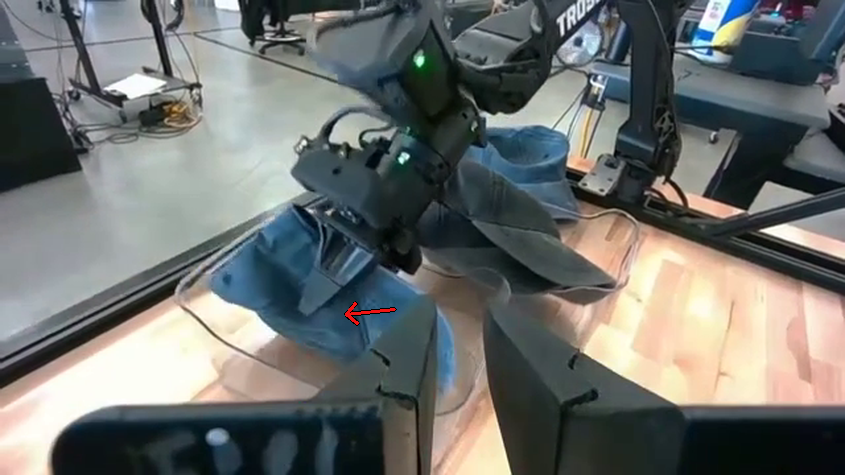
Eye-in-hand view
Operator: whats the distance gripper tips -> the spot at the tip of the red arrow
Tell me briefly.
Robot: Roughly 23.5 cm.
